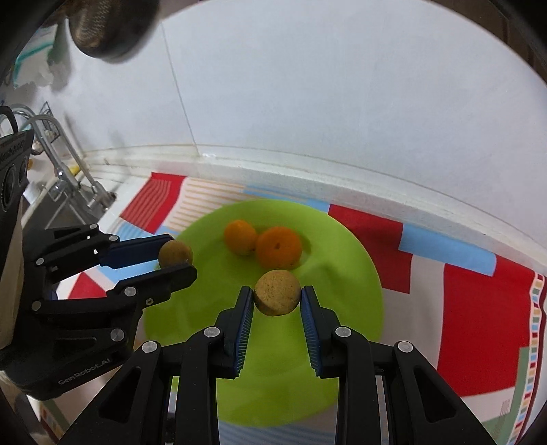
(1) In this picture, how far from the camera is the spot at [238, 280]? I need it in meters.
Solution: Somewhere near 0.195 meters.
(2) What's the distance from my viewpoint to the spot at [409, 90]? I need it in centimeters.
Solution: 11.3 centimeters or so.
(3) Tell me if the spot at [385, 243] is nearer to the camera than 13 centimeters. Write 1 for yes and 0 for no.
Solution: 0
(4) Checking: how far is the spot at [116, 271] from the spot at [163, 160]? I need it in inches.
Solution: My estimate is 7.0 inches.
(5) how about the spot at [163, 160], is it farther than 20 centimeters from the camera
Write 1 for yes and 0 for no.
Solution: 1
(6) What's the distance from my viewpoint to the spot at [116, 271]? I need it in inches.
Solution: Approximately 8.4 inches.
